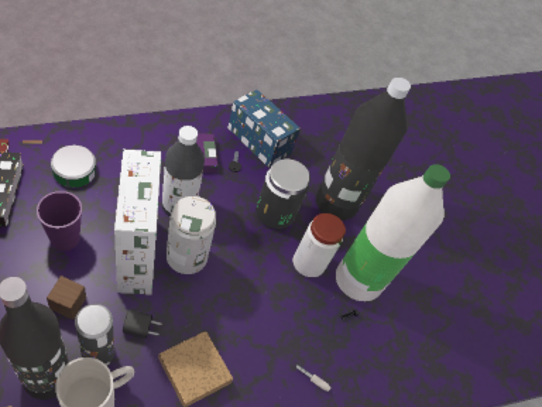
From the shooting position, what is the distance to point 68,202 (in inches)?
35.70

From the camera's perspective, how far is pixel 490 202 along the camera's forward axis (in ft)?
3.975

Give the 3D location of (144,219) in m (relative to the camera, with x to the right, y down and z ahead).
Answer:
(-0.184, 0.023, 0.768)

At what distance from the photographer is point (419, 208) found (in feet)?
2.648

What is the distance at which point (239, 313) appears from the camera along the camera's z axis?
0.937 m

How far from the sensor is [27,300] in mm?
580

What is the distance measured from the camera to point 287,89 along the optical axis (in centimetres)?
244.2

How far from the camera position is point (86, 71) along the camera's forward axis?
226.4cm

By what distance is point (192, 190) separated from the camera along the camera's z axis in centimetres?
95.7

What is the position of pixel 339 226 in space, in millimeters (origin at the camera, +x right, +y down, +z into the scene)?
(108, 39, 930)

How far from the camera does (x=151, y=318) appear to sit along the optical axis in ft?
2.879
